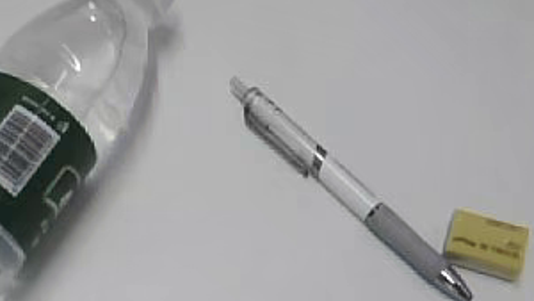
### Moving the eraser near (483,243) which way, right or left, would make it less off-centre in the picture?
left

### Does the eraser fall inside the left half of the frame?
no

